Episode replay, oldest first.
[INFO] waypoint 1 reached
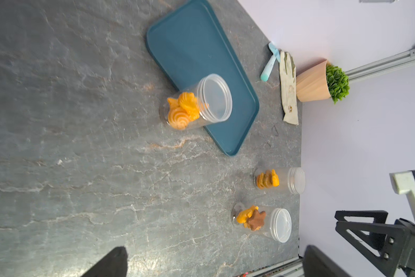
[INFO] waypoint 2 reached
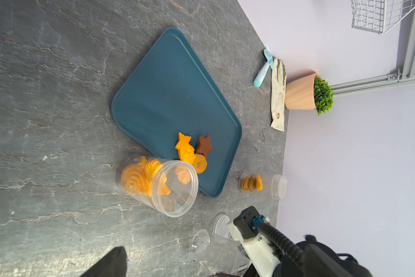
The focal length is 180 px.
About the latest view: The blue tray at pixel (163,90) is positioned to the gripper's left.
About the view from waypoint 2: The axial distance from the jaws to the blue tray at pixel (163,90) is 285 mm.
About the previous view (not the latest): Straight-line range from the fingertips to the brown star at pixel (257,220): 336 mm.
